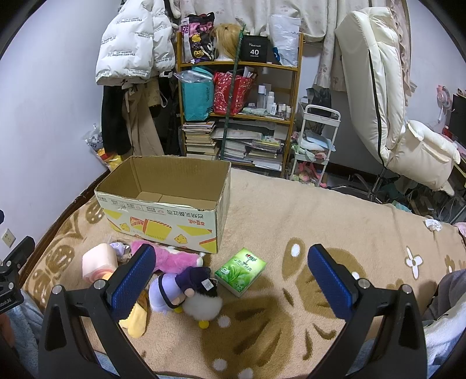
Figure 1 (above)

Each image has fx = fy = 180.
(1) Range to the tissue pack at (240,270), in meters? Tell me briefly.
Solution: 0.272 m, roughly.
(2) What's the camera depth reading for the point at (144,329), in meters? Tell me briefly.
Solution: I'd say 0.199 m.
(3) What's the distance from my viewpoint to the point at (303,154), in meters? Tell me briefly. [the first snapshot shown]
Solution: Roughly 0.893 m from the viewpoint.
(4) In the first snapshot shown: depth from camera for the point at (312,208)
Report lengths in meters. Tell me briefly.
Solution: The depth is 0.425 m.
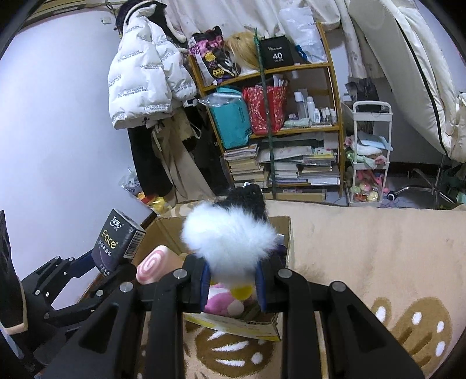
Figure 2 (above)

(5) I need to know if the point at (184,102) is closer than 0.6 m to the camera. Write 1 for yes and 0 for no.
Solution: 0
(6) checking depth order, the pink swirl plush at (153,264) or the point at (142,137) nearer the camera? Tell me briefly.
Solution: The nearer one is the pink swirl plush at (153,264).
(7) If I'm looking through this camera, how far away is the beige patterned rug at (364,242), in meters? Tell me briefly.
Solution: Depth: 0.262 m.
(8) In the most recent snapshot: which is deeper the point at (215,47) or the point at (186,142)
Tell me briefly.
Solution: Looks like the point at (186,142).
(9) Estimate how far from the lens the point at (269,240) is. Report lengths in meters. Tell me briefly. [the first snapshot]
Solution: Somewhere near 0.348 m.
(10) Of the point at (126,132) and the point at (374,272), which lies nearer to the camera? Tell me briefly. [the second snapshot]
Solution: The point at (374,272), by the look of it.
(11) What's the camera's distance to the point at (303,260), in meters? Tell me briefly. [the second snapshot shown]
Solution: Its depth is about 0.285 m.
